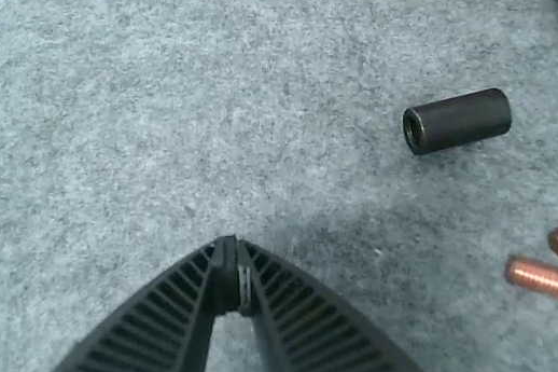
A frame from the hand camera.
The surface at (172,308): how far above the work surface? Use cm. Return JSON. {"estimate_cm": 6.9}
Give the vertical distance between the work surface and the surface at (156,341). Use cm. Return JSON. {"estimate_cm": 7.6}
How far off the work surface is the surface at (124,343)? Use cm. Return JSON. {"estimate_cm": 7.9}
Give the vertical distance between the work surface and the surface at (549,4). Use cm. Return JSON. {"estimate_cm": 0.0}
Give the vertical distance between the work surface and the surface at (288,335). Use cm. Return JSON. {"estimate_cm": 7.7}
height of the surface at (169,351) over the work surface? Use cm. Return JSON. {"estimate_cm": 7.7}
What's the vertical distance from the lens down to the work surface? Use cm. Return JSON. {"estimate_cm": 17.0}
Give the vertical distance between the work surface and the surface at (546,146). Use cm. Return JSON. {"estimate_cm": 0.0}
